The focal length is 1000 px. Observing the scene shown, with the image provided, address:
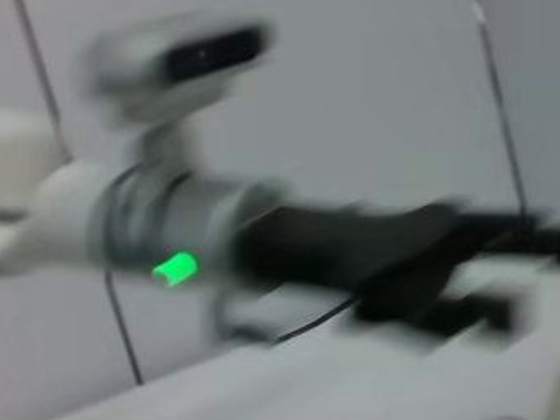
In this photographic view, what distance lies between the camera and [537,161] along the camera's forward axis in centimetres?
96.8

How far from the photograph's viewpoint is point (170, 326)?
3.108ft

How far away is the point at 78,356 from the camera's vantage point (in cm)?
93.1

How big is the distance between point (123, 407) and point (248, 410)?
0.142m

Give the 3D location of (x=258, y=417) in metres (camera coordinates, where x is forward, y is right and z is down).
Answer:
(0.774, -0.016, 0.157)

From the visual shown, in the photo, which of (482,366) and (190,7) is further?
(190,7)

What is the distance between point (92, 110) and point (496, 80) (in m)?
0.393

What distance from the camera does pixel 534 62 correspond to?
0.914 meters

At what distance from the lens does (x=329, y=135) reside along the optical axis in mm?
962

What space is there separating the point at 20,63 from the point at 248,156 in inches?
8.39

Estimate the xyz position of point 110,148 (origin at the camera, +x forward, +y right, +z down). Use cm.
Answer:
(91.5, -15.0, -5.5)

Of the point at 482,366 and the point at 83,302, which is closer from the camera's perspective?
the point at 482,366

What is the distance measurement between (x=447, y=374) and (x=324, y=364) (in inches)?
5.06

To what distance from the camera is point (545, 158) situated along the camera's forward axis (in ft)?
3.112

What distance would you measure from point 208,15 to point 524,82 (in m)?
0.304

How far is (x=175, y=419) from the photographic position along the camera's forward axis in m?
0.820

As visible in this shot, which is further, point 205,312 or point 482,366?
point 205,312

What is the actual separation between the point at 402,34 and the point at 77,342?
418mm

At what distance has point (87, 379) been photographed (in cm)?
93.5

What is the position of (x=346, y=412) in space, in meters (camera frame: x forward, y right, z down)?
(0.732, 0.048, 0.147)

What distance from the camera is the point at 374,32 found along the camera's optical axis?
960mm
